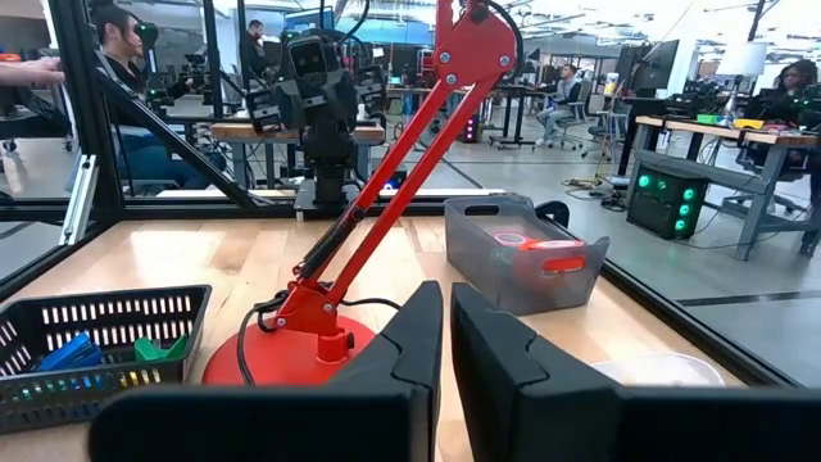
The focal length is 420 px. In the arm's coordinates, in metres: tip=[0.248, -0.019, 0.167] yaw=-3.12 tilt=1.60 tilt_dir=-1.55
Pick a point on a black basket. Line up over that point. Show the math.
Black basket: at (46, 398)
Where the gripper would land: below the picture
Gap right in the picture ≈ -0.254 m
Gap up in the picture ≈ 0.133 m
Picture right, in the arm's axes = (cos(yaw), sin(yaw)) = (cos(-3.12), sin(-3.12)) = (-1.000, -0.022)
Picture up, in the arm's axes = (-sin(yaw), cos(yaw)) = (0.022, -1.000)
Move = gap right × picture right + gap up × picture up = -0.254 × (-1.000, -0.022) + 0.133 × (0.022, -1.000) = (0.257, -0.127) m
Target = tip + move = (0.248, -0.019) + (0.257, -0.127) = (0.505, -0.146) m
Distance to move = √(0.257² + (-0.127)²) = 0.287 m
Lined up before the move (within 0.02 m)? 0.287 ≥ 0.02, so no
